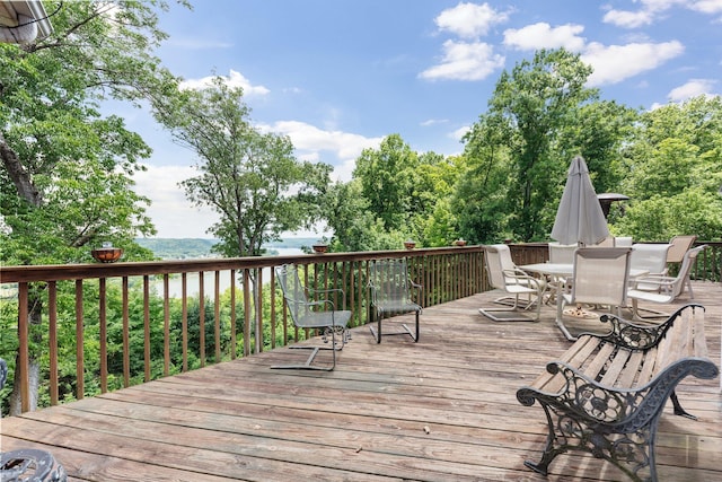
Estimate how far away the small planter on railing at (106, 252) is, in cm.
260.9
